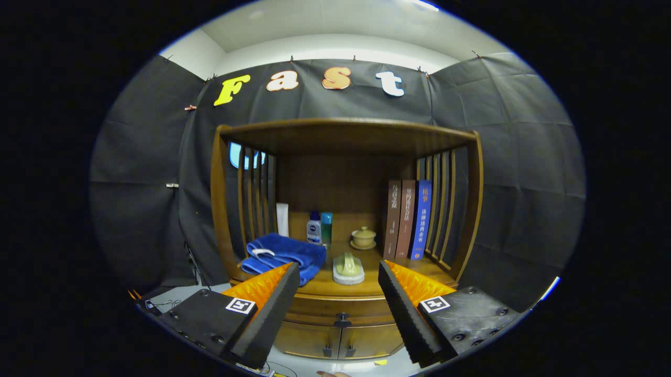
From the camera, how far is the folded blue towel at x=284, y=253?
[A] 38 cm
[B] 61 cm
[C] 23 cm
A
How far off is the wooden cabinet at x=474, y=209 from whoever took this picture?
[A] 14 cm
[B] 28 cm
B
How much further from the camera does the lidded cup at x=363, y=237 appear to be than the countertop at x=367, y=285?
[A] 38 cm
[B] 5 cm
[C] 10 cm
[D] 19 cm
D
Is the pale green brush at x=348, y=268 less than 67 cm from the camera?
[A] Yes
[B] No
A
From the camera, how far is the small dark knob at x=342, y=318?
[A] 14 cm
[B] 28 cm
B
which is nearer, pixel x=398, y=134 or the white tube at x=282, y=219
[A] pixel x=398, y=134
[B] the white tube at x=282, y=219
A
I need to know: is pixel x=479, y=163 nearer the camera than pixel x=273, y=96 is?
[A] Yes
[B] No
A
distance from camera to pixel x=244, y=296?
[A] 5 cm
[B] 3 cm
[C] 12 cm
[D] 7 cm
D
